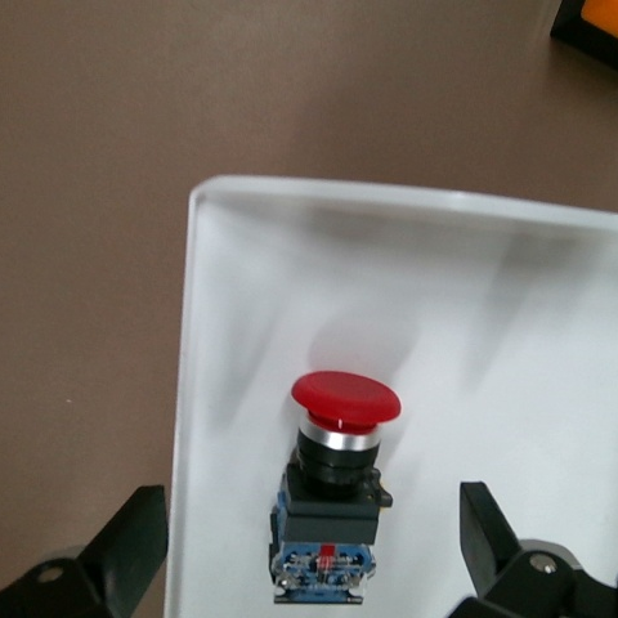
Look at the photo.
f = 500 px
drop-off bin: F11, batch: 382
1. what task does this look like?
The gripper seems to be picking up the push button from the tray or placing it there.
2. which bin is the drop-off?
The drop-off bin is F11.
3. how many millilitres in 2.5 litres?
2500 mL
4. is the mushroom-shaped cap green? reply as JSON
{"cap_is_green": false, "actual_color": "red"}
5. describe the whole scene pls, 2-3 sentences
A push button with a mushroom-style cap lies in a white tray on a brown surface. Two black gripper fingers reach in from the bottom corners. Part of an orange and black object shows at the top right.
